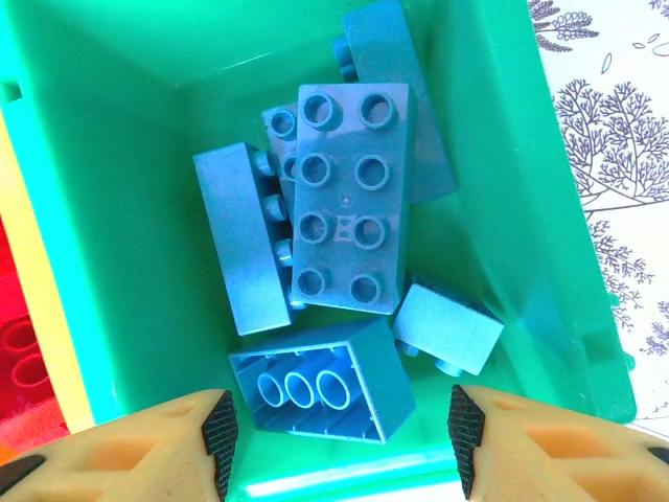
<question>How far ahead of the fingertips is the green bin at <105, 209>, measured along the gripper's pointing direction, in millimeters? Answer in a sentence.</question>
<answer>The green bin at <105, 209> lies ahead of the gripper tips, along the gripper axis, by 33 millimeters.</answer>
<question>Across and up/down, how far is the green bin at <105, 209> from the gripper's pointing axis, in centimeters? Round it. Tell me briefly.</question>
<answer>Move 6 centimeters left and 4 centimeters up.</answer>
